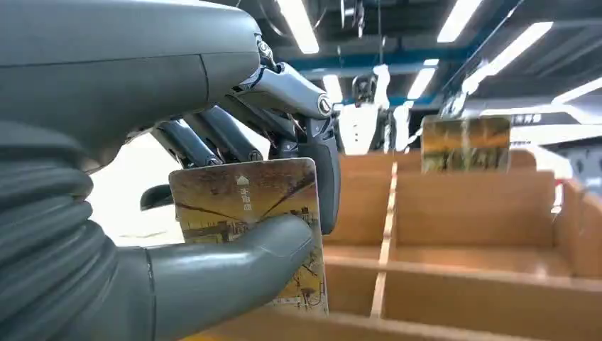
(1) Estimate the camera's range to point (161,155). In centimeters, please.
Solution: 70.4 centimeters
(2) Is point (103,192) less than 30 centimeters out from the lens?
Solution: No
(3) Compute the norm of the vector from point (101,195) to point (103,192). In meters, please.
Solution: 0.007 meters
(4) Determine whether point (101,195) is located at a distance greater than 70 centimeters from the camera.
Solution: No
